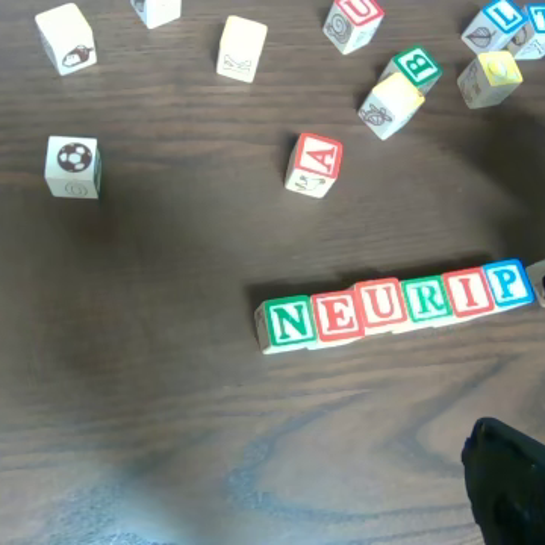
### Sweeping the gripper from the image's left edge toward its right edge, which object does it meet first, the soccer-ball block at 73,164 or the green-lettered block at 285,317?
the soccer-ball block

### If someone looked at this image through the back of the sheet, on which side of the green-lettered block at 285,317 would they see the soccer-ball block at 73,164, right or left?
right

